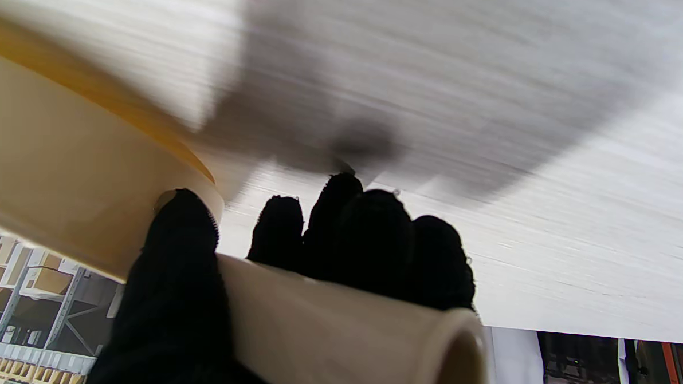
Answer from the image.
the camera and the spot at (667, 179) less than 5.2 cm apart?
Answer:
No.
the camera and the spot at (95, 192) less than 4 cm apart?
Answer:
No.
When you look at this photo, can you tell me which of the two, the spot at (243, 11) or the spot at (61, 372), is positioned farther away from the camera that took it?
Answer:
The spot at (61, 372).
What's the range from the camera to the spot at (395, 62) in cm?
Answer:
7.3 cm.
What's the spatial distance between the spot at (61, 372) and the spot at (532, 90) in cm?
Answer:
89.4 cm.
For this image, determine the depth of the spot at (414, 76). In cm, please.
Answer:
7.6 cm.
